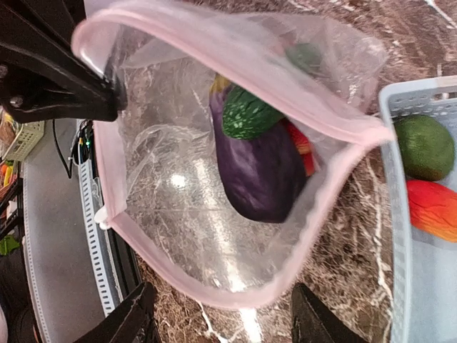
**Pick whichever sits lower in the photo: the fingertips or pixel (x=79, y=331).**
In the photo, pixel (x=79, y=331) appears lower than the fingertips.

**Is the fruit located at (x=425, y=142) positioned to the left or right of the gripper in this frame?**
Confirmed: right.

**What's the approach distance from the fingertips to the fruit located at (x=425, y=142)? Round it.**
4 inches from the fingertips.

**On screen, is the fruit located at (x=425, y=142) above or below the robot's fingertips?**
The fruit located at (x=425, y=142) appears above the robot's fingertips in the 2D image.

